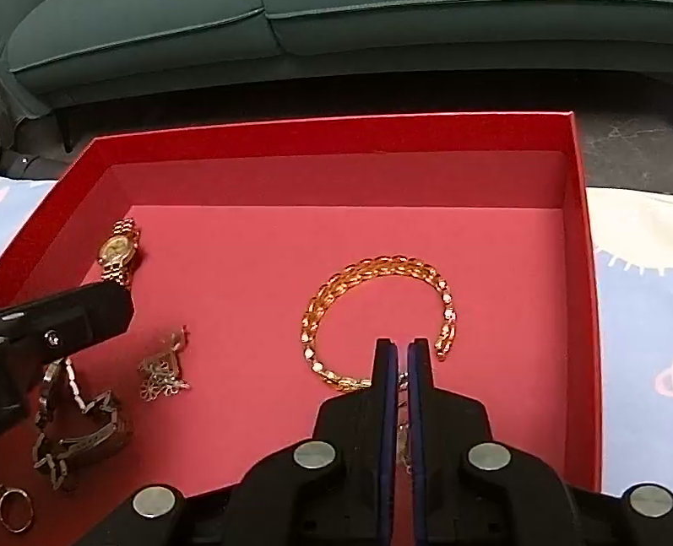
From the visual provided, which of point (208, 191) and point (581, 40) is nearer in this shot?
point (208, 191)

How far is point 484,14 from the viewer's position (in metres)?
0.599

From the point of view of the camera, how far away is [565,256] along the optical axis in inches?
7.48

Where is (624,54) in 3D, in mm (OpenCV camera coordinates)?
(400, -303, 600)

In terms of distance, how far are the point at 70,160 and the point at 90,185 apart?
1.143m

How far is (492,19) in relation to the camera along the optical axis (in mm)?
602

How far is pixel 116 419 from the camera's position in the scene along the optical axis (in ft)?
0.601

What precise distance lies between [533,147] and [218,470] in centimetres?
16.9

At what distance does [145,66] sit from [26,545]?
2.808 feet

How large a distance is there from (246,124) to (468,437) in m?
0.176

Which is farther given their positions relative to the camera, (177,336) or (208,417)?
(177,336)

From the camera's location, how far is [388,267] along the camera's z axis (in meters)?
0.208

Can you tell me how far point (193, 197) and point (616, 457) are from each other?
22.6cm

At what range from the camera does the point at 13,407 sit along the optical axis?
3.84 inches

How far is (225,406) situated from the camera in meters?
0.189

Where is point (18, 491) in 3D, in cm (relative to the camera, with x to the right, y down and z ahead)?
(-13.8, 9.6, 17.8)

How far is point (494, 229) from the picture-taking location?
8.22 inches

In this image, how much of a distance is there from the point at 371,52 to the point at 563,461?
707 mm

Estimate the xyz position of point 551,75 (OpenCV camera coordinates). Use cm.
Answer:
(43.2, -39.7, 93.2)

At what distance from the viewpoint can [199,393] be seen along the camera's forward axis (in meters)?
0.195

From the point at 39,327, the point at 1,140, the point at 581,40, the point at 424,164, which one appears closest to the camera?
the point at 39,327

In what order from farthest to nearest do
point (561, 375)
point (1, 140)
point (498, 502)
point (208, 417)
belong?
point (1, 140) > point (208, 417) > point (561, 375) > point (498, 502)

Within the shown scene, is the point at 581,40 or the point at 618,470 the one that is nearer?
the point at 618,470
